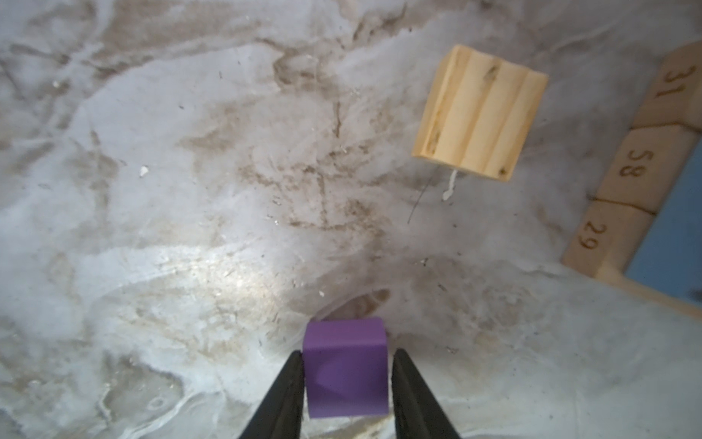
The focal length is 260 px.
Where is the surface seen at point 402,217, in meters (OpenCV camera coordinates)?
(0.019, -0.001, 0.096)

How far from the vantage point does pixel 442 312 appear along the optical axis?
104 millimetres

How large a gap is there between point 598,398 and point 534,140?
11.1 centimetres

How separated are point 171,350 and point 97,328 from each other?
30 millimetres

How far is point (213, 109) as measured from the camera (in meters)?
0.087

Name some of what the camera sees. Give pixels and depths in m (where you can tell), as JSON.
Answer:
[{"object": "purple cube", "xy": [345, 371], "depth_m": 0.088}, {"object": "tan cube", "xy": [479, 112], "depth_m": 0.076}, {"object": "light blue bar", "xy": [684, 245]}]

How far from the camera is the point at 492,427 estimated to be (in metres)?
0.116

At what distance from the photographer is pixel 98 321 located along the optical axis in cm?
10.1

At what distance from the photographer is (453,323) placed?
0.344ft

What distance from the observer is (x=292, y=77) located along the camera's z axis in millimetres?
86

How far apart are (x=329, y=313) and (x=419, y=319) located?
0.119ft

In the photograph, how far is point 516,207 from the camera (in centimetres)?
9.6

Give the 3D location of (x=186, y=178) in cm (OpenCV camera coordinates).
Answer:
(-5.9, -1.4, 9.1)

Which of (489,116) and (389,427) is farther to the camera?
(389,427)

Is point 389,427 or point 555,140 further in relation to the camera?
point 389,427

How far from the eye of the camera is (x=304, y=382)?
0.292 ft
